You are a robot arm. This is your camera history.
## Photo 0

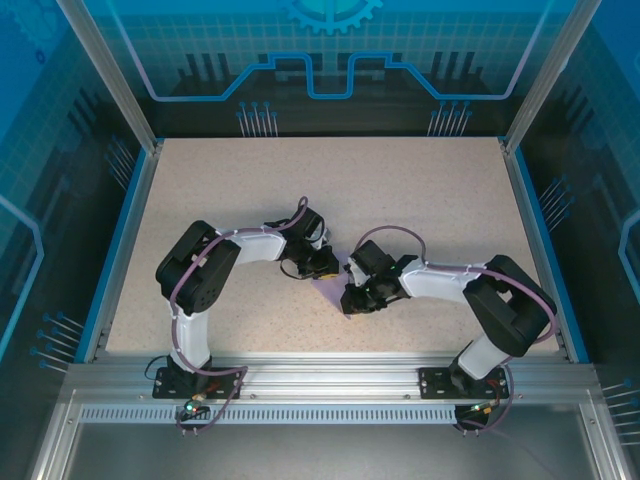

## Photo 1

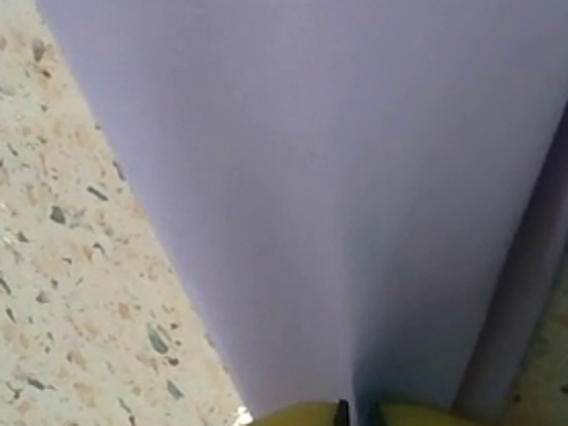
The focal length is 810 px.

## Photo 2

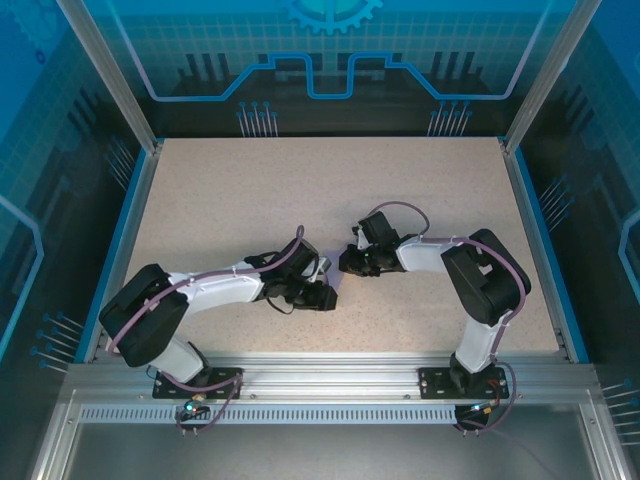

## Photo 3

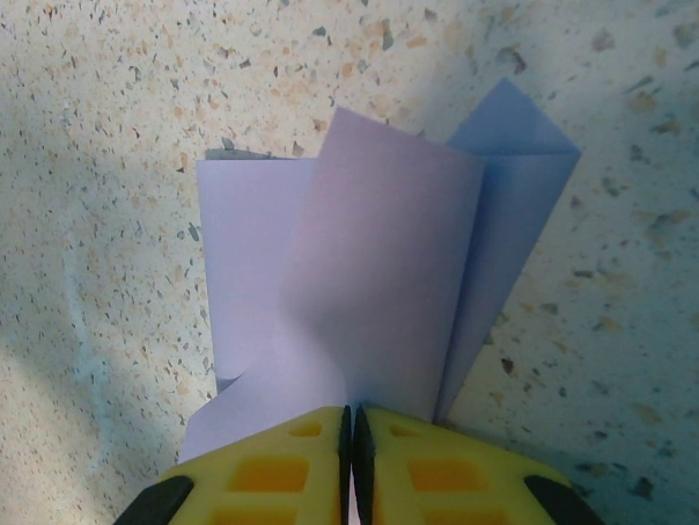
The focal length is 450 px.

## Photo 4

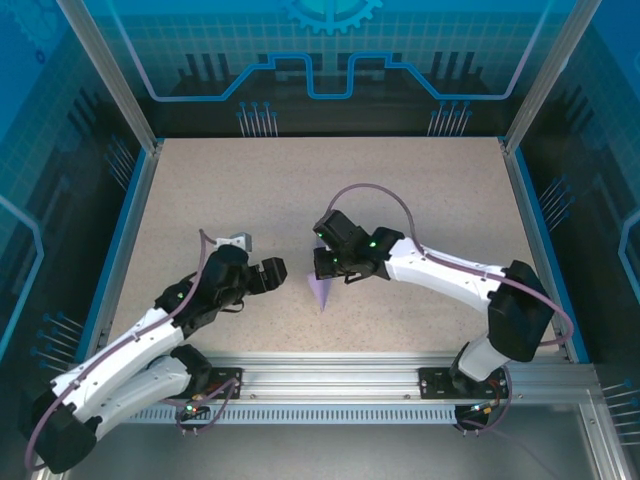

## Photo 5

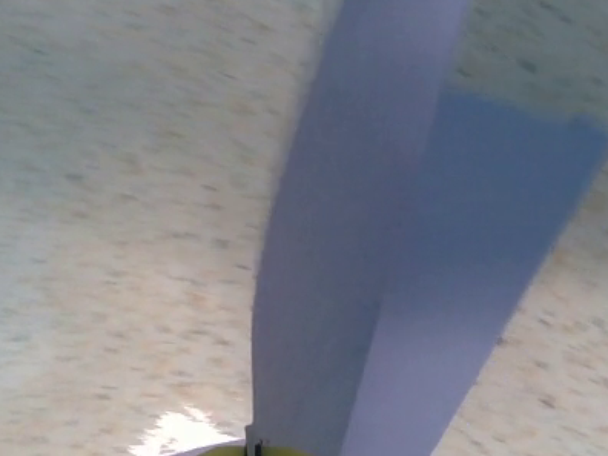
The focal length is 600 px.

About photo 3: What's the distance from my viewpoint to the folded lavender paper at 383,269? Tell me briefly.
Looks like 0.085 metres.
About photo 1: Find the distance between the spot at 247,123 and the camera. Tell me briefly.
About 0.088 metres from the camera.
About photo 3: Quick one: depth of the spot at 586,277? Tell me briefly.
0.063 metres or so.
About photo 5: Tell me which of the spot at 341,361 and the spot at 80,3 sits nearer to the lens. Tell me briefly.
I'd say the spot at 341,361.
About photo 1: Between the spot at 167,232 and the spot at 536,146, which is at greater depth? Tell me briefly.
the spot at 167,232
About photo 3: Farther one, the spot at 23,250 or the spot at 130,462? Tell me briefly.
Farther: the spot at 23,250
